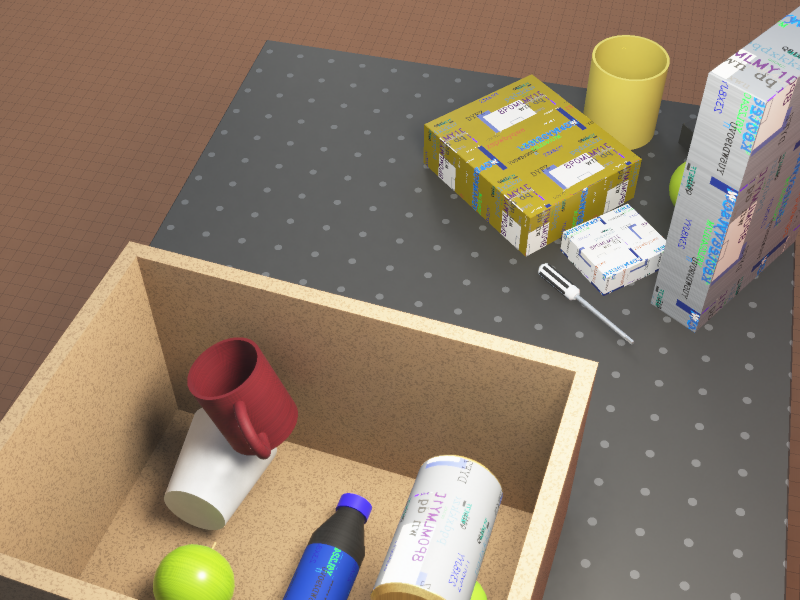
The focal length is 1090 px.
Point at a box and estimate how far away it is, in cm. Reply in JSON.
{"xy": [736, 179], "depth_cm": 97.2}
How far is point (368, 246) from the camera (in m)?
1.214
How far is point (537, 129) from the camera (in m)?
1.252
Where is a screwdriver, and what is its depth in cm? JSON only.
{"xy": [574, 294], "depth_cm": 114.8}
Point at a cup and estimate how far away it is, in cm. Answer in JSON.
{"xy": [211, 476], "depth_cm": 93.0}
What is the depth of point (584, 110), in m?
1.329
